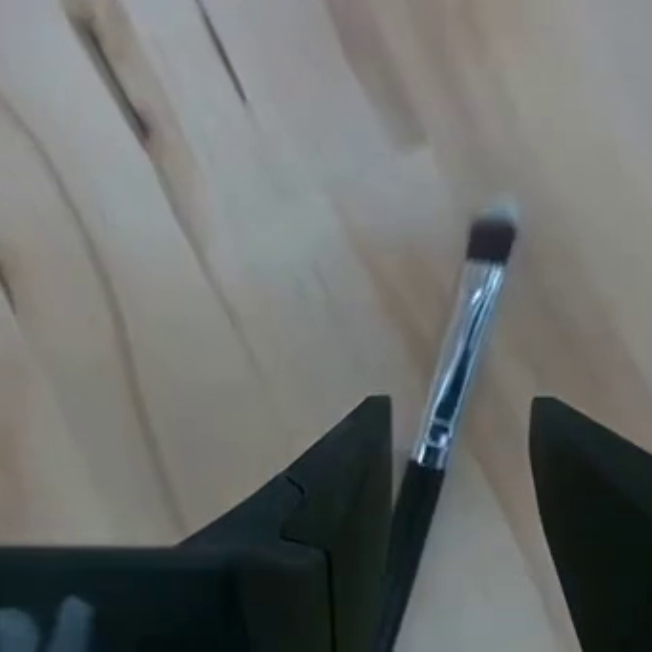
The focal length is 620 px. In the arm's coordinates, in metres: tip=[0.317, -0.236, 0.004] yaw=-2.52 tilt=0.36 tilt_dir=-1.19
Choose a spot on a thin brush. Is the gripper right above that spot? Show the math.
Thin brush: at (456, 354)
Where the gripper would land: (449, 402)
Gap right in the image ≈ 0.001 m
Gap up in the image ≈ 0.010 m
Image right, in the arm's axes = (cos(yaw), sin(yaw)) = (cos(-2.52), sin(-2.52)) = (-0.813, -0.582)
Image up, in the arm's axes = (-sin(yaw), cos(yaw)) = (0.582, -0.813)
Move = gap right · image right + gap up · image up = 0.001 · (-0.813, -0.582) + 0.010 · (0.582, -0.813) = (0.005, -0.009) m
Goal = tip + move = (0.317, -0.236) + (0.005, -0.009) = (0.322, -0.245) m
Distance to move = √(0.005² + (-0.009)²) = 0.010 m
Lined up (within 0.02 m)? 0.010 < 0.02, so yes
